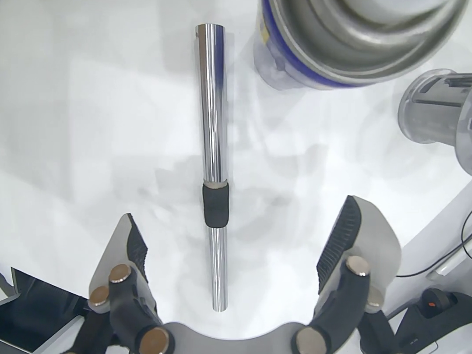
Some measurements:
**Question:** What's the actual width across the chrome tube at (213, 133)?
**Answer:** ~0.7 in.

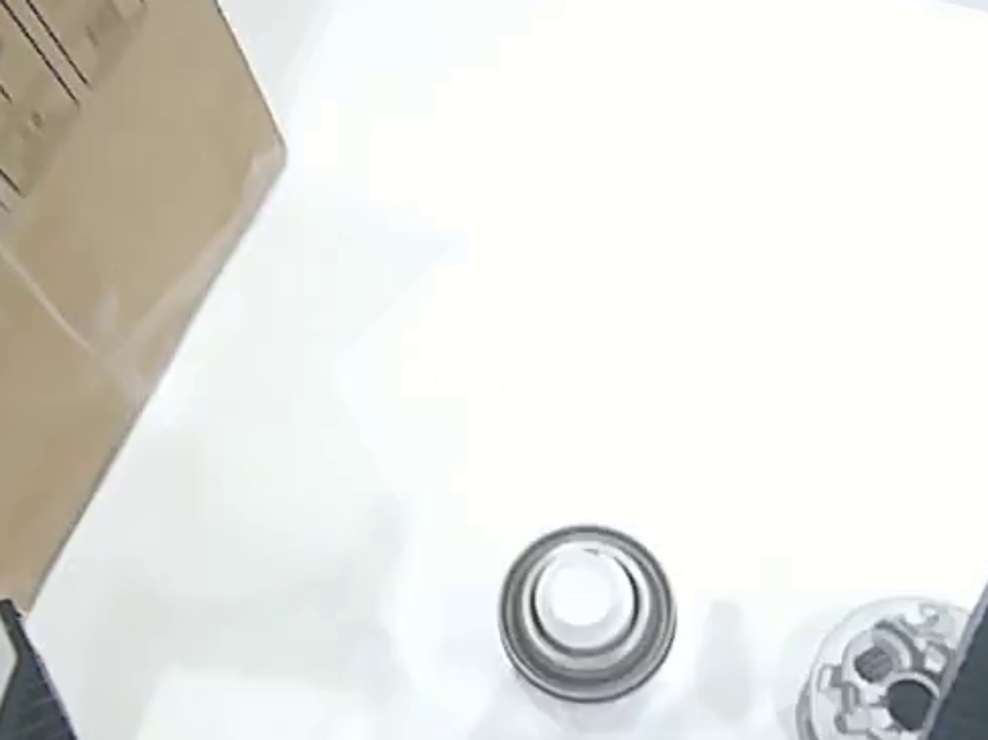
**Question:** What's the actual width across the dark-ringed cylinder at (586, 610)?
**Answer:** ~1.6 in.

